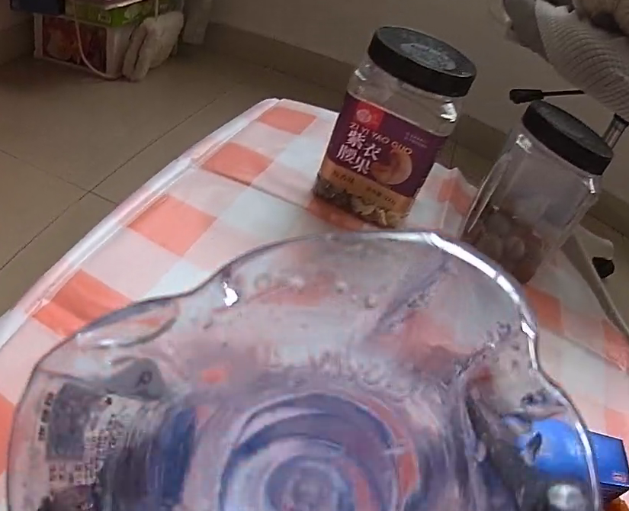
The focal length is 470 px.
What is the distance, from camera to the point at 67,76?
3.445 feet

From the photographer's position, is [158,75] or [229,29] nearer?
[158,75]

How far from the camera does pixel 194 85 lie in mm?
1138

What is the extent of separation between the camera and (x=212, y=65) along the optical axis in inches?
49.31

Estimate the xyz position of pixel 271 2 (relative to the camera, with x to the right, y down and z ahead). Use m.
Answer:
(-0.121, -0.712, 1.182)

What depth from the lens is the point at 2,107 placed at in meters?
0.897

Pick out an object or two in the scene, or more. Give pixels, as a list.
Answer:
- empty clear water bottle (301, 494)

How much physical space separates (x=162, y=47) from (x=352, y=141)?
0.940m

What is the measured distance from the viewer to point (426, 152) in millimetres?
379

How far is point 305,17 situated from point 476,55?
1.549 ft

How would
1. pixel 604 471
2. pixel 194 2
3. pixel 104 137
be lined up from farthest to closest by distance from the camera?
pixel 194 2, pixel 104 137, pixel 604 471

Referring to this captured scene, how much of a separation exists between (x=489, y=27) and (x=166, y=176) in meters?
1.007

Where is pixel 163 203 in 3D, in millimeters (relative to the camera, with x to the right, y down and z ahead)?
(-131, -47, 394)

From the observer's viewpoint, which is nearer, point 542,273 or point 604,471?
point 604,471

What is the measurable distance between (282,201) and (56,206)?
515mm

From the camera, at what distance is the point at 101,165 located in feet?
2.732

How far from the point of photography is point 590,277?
76.0 cm

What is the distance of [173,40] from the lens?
3.762 ft
